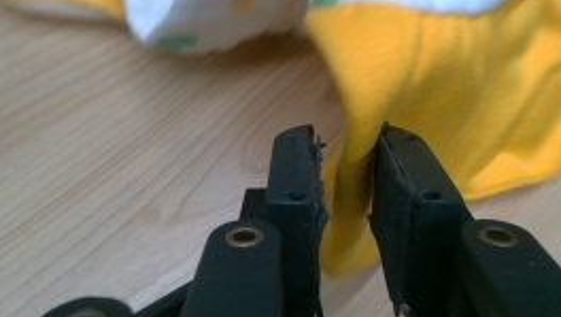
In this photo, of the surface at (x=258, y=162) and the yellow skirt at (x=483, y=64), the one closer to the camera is the yellow skirt at (x=483, y=64).
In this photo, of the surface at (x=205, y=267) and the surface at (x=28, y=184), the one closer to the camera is the surface at (x=205, y=267).
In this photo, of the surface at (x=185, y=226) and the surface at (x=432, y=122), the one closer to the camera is the surface at (x=432, y=122).
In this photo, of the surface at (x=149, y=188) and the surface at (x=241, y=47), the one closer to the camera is the surface at (x=149, y=188).
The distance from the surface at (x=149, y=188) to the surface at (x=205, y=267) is 4 inches.
